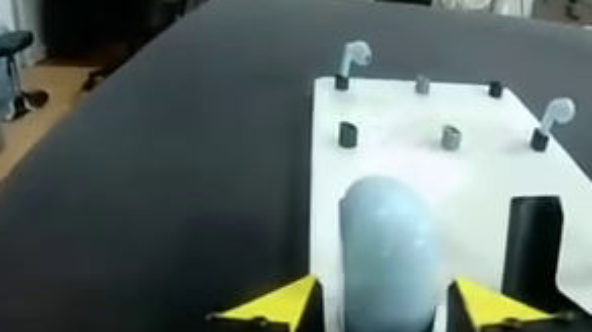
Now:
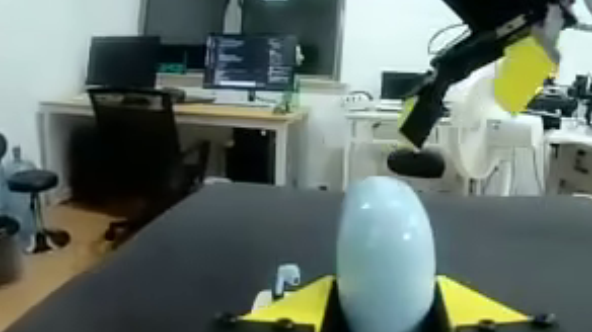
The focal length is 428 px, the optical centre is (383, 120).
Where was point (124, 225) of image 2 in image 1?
[103, 72]
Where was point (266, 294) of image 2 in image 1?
[322, 83]
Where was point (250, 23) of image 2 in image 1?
out of view
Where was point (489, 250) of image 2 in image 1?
[526, 58]
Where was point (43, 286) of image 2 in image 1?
[26, 151]
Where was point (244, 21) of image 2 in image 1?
out of view
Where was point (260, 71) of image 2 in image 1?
out of view
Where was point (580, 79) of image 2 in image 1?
out of view
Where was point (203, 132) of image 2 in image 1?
out of view
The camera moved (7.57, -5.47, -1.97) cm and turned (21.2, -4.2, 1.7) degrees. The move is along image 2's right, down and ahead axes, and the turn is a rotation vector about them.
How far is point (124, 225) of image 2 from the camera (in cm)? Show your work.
In image 1: (103, 72)
Lens distortion: too large to triangulate
Depth ≈ 184.8 cm
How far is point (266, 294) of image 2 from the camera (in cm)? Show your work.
In image 1: (322, 83)
Lens distortion: too large to triangulate
Depth ≈ 32.2 cm
